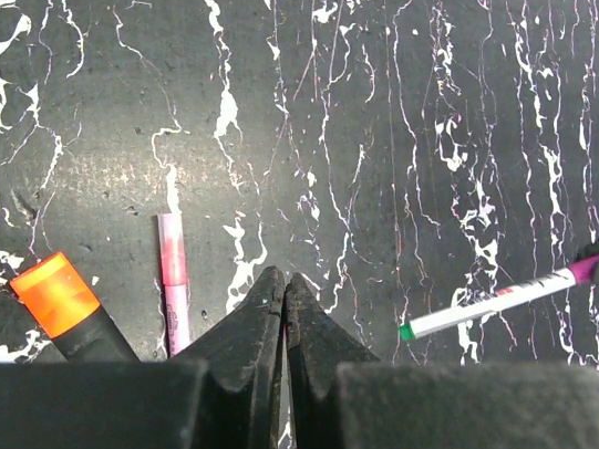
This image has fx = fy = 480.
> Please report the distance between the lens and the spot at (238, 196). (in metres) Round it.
0.29 metres
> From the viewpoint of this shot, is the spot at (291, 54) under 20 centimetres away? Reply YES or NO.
NO
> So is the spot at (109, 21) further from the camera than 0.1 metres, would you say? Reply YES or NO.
YES
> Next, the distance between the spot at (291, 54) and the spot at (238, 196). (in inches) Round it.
4 inches
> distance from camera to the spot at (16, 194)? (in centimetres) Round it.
23 centimetres
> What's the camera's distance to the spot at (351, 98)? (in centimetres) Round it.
33 centimetres
